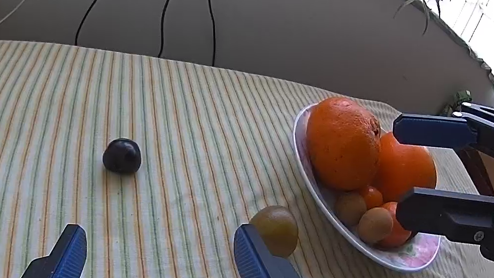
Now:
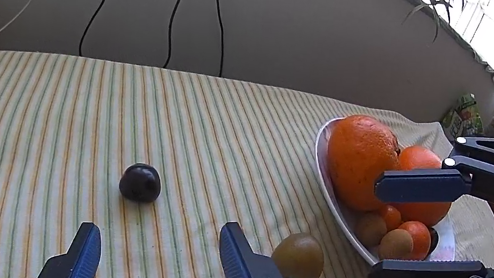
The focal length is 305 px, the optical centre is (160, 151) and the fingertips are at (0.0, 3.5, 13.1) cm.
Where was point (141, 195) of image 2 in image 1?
[122, 166]
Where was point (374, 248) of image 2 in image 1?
[354, 226]
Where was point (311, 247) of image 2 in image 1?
[285, 219]
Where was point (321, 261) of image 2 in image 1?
[295, 233]
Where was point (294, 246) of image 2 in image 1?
[268, 217]
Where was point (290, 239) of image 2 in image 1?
[264, 210]
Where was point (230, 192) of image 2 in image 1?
[210, 169]
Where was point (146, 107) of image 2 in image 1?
[132, 91]
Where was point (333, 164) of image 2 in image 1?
[311, 144]
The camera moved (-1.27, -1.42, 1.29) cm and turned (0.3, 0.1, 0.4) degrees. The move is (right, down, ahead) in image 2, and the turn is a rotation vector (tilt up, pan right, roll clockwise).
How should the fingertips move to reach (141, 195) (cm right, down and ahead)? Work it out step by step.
In image 1: (122, 166)
Lens distortion: small
Without the rotation = (122, 166) rotated by (-0.3, -0.1, -0.4) degrees = (122, 168)
Shift in y = 168 − 195 = -27 px
Pixels from centre = 168 − 151 = 17 px
Depth = (focal length × move down − pixels from centre × move ahead) / shift = (305 × (-1.42) − 17 × 1.29) / (-27) = (-433.1 − 21.93) / (-27) = -455.03 / (-27) = 16.9 cm
Right of the camera = (x − centre x) × depth / focal length = (141 − 160) × 16.9 / 305 = -1.1 cm
Down from the camera = (y − centre y) × depth / focal length = (195 − 151) × 16.9 / 305 = 2.4 cm
From the fingertips = (right, down, depth) − fingertips = (-1.1, 2.4, 16.9) − (0.0, 3.5, 13.1) = (-1.1, -1.1, 3.8) cm
Would closing now pinch that exact spot? no
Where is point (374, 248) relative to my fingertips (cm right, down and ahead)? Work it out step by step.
In image 1: (354, 226)
Lens distortion: too large to triangulate
Depth by eye ≈ 17.2 cm
Right of the camera ≈ 15.5 cm
Down from the camera ≈ 7.0 cm
From the fingertips = (right, down, depth) − fingertips = (15.5, 7.0, 17.2) − (0.0, 3.5, 13.1) = (15.5, 3.5, 4.1) cm
Would closing now pinch that exact spot? no
